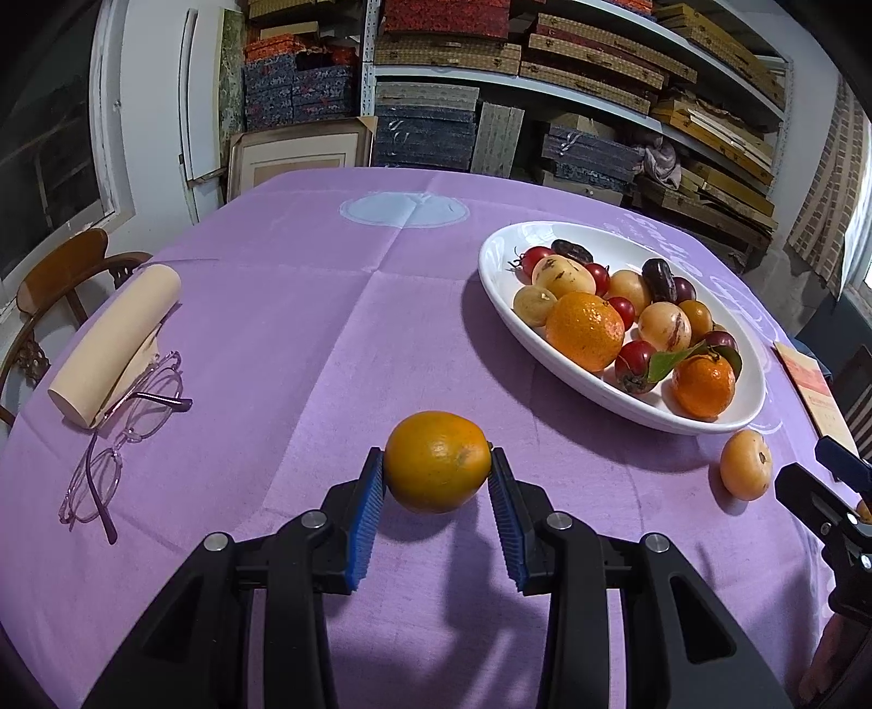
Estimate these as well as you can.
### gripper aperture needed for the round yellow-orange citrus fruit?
3.6 centimeters

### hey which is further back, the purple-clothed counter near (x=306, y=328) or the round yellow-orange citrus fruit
The purple-clothed counter

